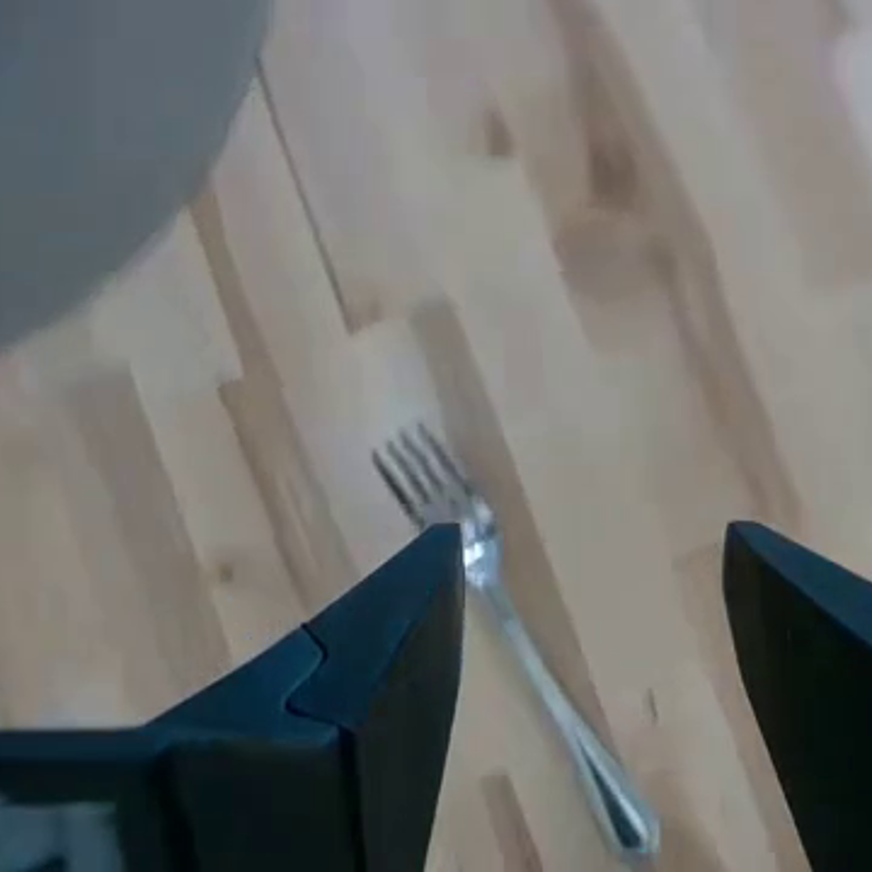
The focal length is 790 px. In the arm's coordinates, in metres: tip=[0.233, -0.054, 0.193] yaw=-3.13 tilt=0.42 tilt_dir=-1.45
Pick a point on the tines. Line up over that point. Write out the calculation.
Tines: pixel (422, 475)
Where the gripper would land: (590, 505)
Offset right in the image: about -0.066 m
Offset up in the image: about 0.011 m
Image right, in the arm's axes = (cos(yaw), sin(yaw)) = (cos(-3.13), sin(-3.13)) = (-1.000, -0.012)
Image up, in the arm's axes = (-sin(yaw), cos(yaw)) = (0.012, -1.000)
Move = offset right * image right + offset up * image up = -0.066 * (-1.000, -0.012) + 0.011 * (0.012, -1.000) = (0.066, -0.010) m
Goal = tip + move = (0.233, -0.054) + (0.066, -0.010) = (0.299, -0.064) m
Distance to move = sqrt(0.066^2 + (-0.010)^2) = 0.067 m
Lined up before moving (within 0.02 m)? 0.067 >= 0.02, so no
